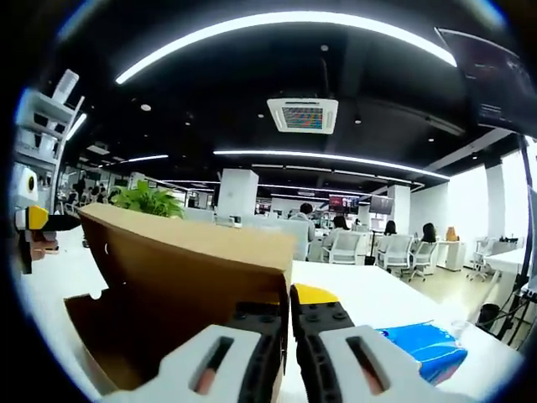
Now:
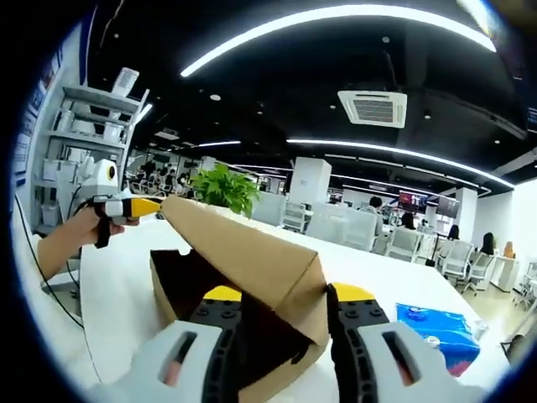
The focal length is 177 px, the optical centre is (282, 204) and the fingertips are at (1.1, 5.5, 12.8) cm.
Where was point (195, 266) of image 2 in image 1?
[120, 307]
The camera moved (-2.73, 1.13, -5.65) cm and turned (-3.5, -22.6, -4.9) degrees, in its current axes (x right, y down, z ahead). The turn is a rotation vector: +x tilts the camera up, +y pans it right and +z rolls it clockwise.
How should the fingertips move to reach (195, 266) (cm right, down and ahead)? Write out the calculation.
Match in image 1: (120, 307)
Lens distortion: too large to triangulate
Depth ≈ 25.6 cm
Right of the camera ≈ -14.4 cm
Down from the camera ≈ 10.4 cm
From the fingertips = (right, down, depth) - fingertips = (-14.4, 10.4, 25.6) - (1.1, 5.5, 12.8) = (-15.5, 4.9, 12.8) cm
Would closing now pinch that exact spot? no
